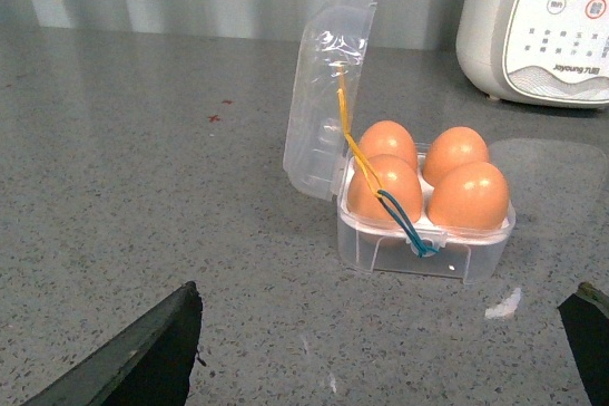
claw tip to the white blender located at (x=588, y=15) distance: 43.6 centimeters.
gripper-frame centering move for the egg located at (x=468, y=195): Right 5.6 centimeters, then down 4.1 centimeters.
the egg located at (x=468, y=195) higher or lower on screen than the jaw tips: Higher.
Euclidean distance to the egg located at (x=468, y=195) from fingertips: 14.1 centimeters.
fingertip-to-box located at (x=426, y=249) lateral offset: Right 3.5 centimeters.
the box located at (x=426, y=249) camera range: 23.0 centimeters.
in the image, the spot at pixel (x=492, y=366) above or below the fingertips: Below.
